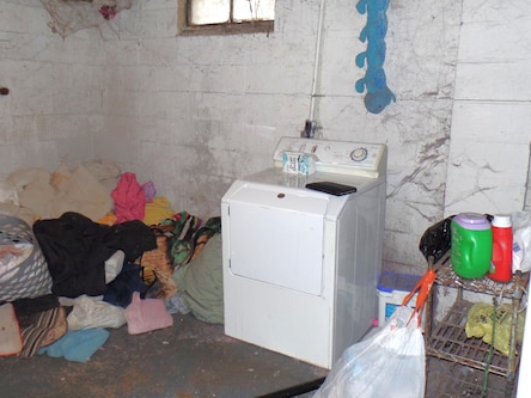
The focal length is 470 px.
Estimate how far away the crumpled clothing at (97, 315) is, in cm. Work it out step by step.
Edge pixels: (67, 316), (125, 313)
Physical size ≈ 33.6 cm
Size in pixels = √((125 - 67)² + (316 - 313)²) = 58 px
Distance from the camera = focal length × physical size / size in pixels = 470 × 33.6 / 58 = 272.3 cm
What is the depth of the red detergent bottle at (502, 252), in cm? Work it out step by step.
Edge pixels: (501, 215), (500, 281)
Physical size ≈ 24.7 cm
Size in pixels = √((501 - 500)² + (281 - 215)²) = 66 px
Distance from the camera = focal length × physical size / size in pixels = 470 × 24.7 / 66 = 175.9 cm
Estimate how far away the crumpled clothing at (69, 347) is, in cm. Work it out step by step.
Edge pixels: (39, 350), (105, 342)
Physical size ≈ 36.1 cm
Size in pixels = √((105 - 39)² + (350 - 342)²) = 66 px
Distance from the camera = focal length × physical size / size in pixels = 470 × 36.1 / 66 = 257.1 cm
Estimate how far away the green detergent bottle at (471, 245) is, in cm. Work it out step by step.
Edge pixels: (472, 212), (470, 279)
Physical size ≈ 24.5 cm
Size in pixels = √((472 - 470)² + (279 - 212)²) = 67 px
Distance from the camera = focal length × physical size / size in pixels = 470 × 24.5 / 67 = 171.9 cm
